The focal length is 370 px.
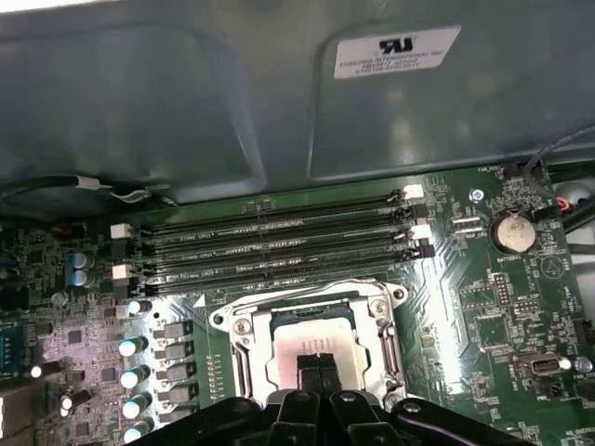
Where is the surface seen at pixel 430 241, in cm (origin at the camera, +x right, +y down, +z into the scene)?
(7.2, 0.8, 19.6)

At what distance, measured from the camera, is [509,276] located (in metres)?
0.194

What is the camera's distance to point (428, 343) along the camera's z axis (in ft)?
0.616

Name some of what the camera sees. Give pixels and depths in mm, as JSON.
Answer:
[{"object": "coin battery", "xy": [512, 232], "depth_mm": 192}, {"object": "cpu cover", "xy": [243, 328], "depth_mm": 184}]

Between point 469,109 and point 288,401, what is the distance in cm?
11.8

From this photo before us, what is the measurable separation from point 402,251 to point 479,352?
0.214 feet

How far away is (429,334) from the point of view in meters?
0.189

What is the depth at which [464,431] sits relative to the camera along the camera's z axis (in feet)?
0.310

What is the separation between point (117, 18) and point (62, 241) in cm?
16.2

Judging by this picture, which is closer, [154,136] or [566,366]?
[154,136]

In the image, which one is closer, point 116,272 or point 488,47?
point 488,47

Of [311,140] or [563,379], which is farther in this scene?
[563,379]

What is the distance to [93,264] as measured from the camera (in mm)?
194

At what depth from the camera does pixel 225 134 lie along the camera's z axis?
13.1 cm

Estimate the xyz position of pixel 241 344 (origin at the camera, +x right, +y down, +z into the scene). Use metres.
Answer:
(-0.027, 0.059, 0.185)

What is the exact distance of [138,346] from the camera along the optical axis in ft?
0.599

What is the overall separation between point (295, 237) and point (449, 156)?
0.292 ft

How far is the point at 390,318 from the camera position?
18.5 cm
